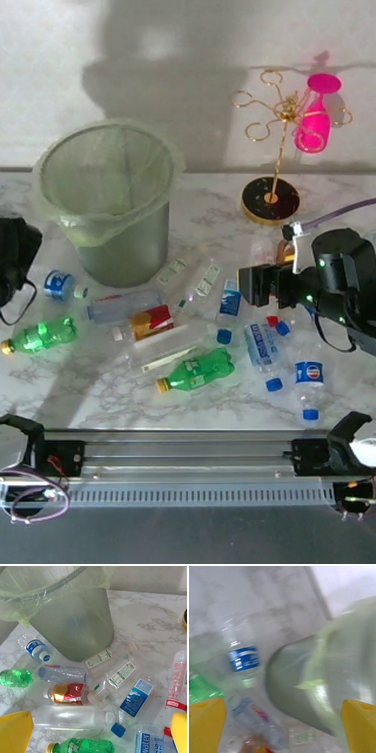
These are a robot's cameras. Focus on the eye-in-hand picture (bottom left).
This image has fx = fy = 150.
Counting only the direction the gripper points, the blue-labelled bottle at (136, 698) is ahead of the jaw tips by 219mm.
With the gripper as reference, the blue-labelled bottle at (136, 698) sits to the right.
